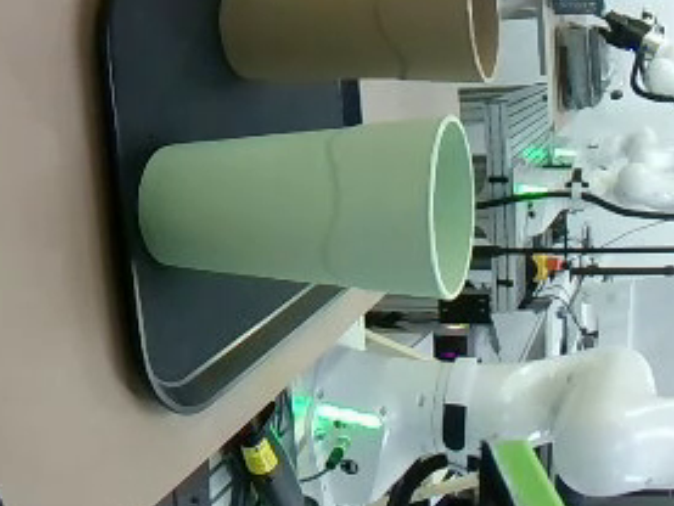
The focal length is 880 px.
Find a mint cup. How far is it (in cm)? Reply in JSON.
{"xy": [312, 203], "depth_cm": 40.2}
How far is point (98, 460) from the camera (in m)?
0.422
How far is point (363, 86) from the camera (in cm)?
78.9
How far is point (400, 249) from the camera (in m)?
0.384
